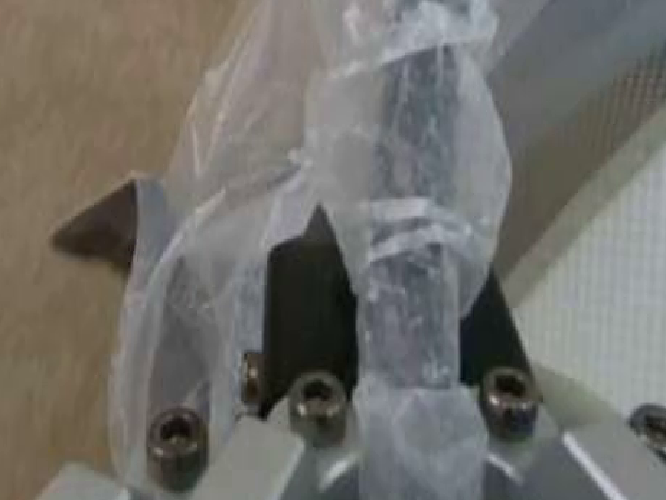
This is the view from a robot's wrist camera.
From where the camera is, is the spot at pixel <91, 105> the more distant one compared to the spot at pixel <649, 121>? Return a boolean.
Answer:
true
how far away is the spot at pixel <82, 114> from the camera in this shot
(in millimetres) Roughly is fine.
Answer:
440 millimeters
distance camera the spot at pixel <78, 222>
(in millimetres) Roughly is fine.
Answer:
414 millimeters
